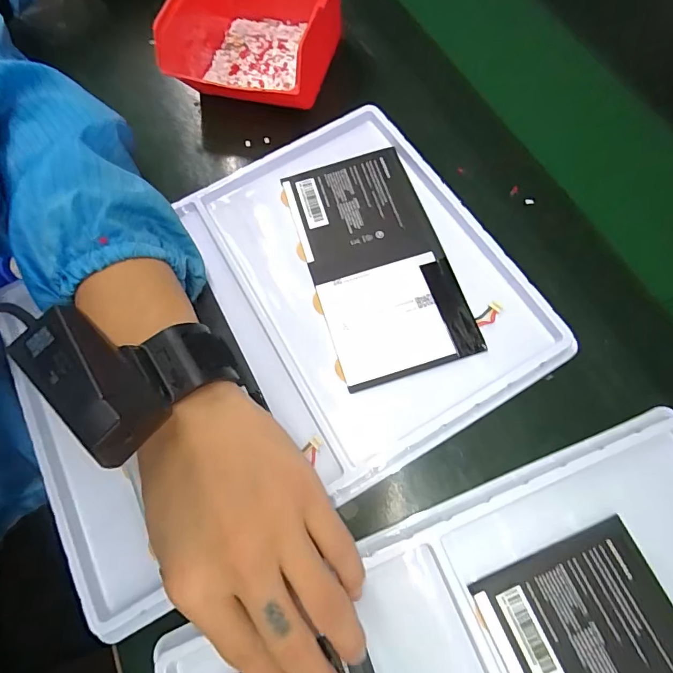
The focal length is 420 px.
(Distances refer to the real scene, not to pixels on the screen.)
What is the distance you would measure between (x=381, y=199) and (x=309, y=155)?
0.070 meters

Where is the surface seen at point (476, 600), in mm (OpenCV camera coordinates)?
(75, 141, 225)

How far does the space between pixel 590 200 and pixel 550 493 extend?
290 mm

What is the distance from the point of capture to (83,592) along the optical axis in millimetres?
231

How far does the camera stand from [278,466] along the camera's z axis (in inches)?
8.14

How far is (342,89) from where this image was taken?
384 millimetres

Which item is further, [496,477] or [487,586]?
[496,477]

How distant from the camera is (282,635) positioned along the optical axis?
7.20 inches

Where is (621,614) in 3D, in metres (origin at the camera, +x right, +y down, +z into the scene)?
(0.147, 0.143, 0.219)

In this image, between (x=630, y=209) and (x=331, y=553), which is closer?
(x=331, y=553)

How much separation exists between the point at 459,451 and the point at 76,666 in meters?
0.293

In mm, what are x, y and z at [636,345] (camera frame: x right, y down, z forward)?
(194, 6, 275)

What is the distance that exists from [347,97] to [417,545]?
1.203 ft

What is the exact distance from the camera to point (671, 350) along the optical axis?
267 mm

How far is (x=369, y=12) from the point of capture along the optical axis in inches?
16.68

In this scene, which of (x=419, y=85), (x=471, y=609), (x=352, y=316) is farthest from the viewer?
(x=419, y=85)

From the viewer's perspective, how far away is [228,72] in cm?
38.7

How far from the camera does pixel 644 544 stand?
22.8 centimetres

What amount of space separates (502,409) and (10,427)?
0.323 m

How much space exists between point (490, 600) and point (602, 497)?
0.084 meters

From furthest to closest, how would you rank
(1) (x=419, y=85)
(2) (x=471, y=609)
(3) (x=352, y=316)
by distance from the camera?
1. (1) (x=419, y=85)
2. (3) (x=352, y=316)
3. (2) (x=471, y=609)

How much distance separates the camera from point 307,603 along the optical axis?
0.190m
